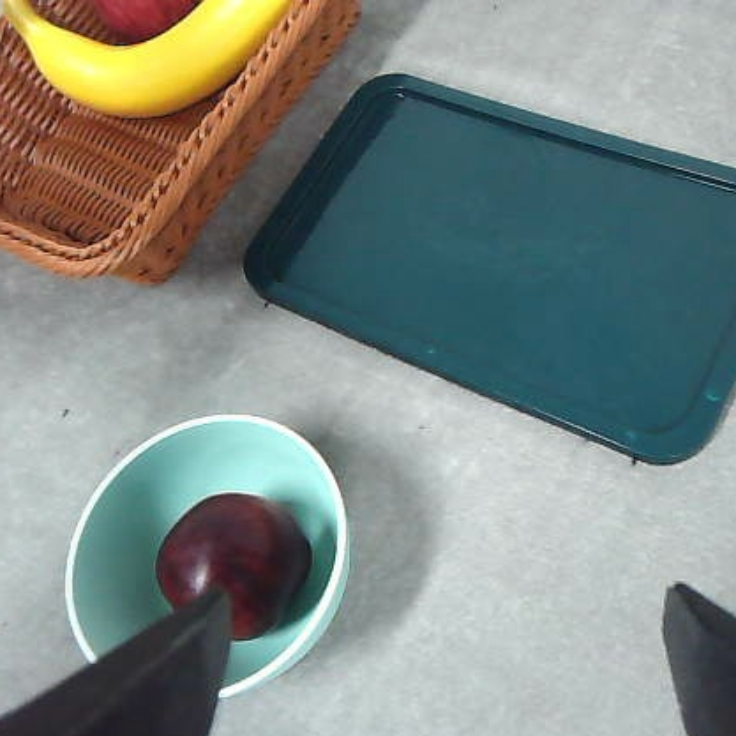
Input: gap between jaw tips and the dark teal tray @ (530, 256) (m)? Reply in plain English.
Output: The dark teal tray lies roughly 0.316 m from the fingertips.
